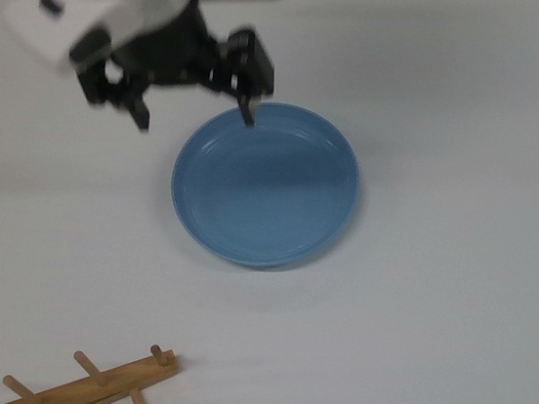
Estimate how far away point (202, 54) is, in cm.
66.6
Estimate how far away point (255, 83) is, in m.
0.699
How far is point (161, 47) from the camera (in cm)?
62.0
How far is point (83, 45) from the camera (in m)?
0.566
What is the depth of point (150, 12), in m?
0.579
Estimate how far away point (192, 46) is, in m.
0.640
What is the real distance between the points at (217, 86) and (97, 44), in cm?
13.3
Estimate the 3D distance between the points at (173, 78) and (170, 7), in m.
0.112
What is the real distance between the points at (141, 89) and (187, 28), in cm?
9.3
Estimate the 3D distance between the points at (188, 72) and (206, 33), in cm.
3.5
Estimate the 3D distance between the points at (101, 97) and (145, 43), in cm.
11.8
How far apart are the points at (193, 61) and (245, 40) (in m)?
0.044
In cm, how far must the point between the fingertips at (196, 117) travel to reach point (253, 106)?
5.9
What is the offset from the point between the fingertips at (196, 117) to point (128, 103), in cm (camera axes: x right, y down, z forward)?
-4.8, -0.5, -4.2
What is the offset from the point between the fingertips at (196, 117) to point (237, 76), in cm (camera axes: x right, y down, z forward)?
4.3, -2.7, -4.1
